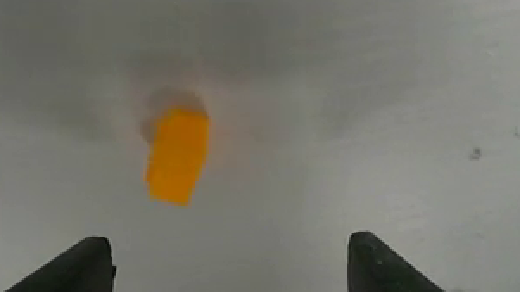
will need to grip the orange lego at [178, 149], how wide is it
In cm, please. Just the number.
1.2
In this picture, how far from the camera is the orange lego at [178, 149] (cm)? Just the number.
15.6
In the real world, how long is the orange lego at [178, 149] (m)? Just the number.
0.022
